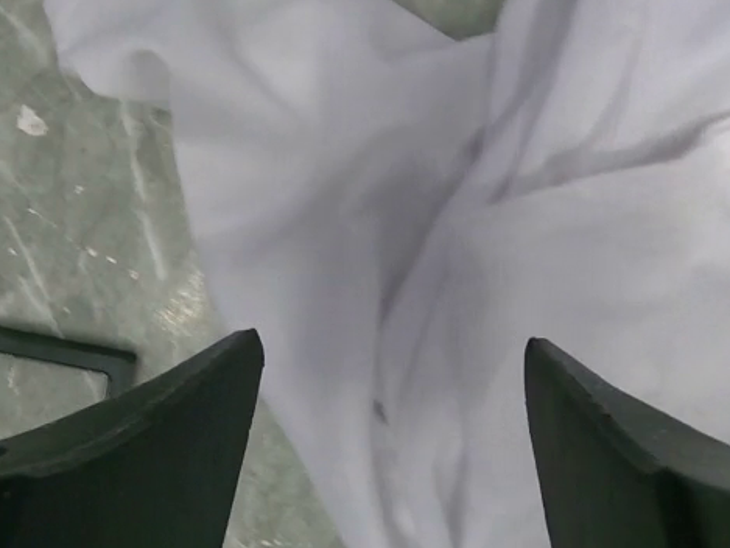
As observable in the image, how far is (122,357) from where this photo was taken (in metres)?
0.231

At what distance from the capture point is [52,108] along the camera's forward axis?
0.217 meters

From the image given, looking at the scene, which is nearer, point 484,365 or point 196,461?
point 196,461

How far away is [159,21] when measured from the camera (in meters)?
0.206

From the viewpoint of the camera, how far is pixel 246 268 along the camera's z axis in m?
0.227

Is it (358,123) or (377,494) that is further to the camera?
(377,494)

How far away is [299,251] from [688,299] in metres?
0.154

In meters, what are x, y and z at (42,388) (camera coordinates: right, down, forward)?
(-0.119, 0.042, 0.234)

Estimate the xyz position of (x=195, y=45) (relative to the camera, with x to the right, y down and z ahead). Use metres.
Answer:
(-0.056, -0.075, 0.206)

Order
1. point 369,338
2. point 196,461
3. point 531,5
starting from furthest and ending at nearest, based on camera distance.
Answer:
point 369,338, point 531,5, point 196,461

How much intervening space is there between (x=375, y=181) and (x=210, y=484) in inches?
5.16

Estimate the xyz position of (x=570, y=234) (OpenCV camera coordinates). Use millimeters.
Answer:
(78, -15, 226)

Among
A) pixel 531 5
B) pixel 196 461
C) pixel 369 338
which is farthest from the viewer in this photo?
pixel 369 338

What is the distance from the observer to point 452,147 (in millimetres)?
220

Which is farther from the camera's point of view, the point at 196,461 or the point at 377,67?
the point at 377,67

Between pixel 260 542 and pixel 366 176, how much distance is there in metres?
0.153

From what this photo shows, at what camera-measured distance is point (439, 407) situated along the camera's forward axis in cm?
23.8

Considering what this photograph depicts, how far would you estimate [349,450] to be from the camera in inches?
9.52

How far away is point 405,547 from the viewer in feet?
0.820

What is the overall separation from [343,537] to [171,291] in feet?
0.391

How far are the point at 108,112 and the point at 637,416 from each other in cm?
19.7

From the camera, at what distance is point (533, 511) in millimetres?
246
